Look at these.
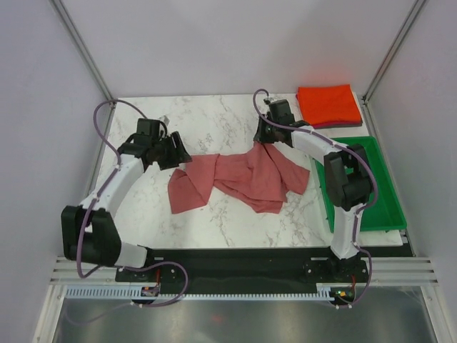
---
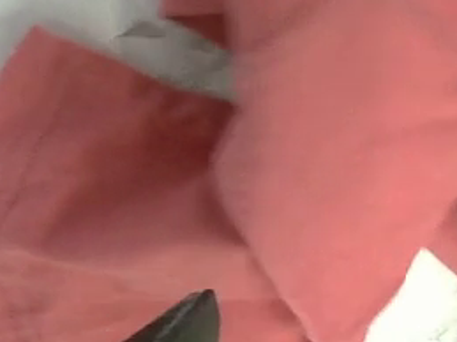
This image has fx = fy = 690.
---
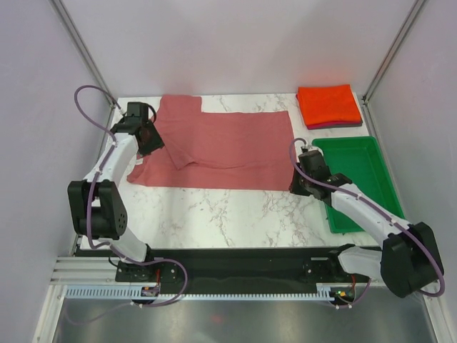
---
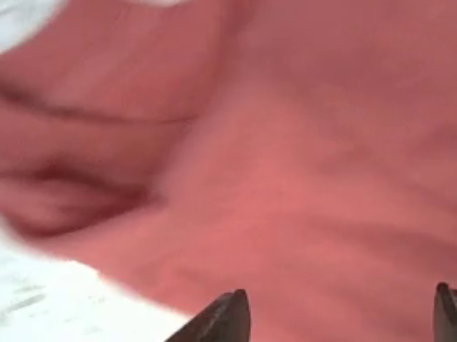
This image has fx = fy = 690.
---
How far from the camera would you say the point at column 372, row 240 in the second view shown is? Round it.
~25 cm

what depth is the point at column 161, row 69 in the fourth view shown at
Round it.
~24 cm

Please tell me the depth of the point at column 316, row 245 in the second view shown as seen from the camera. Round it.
~23 cm

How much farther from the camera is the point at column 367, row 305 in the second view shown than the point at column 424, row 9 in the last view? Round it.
4 cm

